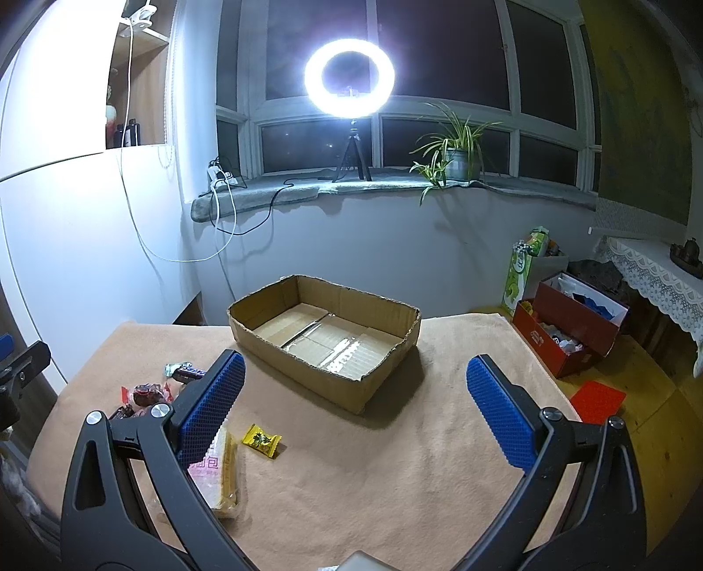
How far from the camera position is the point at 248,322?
432 mm

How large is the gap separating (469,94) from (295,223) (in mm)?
1361

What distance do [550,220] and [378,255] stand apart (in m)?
0.66

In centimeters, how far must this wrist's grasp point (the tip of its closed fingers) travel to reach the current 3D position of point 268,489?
20.5

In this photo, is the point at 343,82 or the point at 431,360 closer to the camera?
the point at 431,360

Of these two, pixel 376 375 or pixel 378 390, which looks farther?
pixel 378 390

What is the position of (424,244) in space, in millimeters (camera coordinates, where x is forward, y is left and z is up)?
(822, -221, 101)

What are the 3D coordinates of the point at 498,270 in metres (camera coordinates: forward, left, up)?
(0.869, -0.516, 0.023)

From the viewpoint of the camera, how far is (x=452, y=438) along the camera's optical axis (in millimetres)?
248

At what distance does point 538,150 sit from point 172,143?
6.609 ft

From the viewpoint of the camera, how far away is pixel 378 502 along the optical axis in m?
0.19

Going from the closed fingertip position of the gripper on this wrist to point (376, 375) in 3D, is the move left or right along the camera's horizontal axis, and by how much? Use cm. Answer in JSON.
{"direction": "right", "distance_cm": 2.4}

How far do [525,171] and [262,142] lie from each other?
168.0cm

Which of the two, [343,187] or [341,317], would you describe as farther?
[343,187]

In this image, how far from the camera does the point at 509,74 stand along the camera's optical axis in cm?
114.7

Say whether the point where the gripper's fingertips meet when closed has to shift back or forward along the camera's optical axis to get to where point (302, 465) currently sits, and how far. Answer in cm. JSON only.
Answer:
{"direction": "forward", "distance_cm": 9.8}

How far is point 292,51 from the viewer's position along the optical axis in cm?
111.5

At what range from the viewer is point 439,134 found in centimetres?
136.4

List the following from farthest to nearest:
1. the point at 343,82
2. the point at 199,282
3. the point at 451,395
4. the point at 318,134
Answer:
the point at 318,134, the point at 199,282, the point at 343,82, the point at 451,395

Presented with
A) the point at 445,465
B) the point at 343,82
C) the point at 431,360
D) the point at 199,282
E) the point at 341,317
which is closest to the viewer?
the point at 445,465

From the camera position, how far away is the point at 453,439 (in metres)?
0.25

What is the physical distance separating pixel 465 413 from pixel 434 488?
0.11 metres

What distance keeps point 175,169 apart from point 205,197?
0.489ft

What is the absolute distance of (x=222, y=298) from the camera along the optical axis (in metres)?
0.88

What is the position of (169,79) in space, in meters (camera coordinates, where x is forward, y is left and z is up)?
(0.527, 0.583, 0.625)

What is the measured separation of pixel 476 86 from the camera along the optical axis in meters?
1.22

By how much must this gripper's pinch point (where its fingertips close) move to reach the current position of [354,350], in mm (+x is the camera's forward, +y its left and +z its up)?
(264, 0, -73)
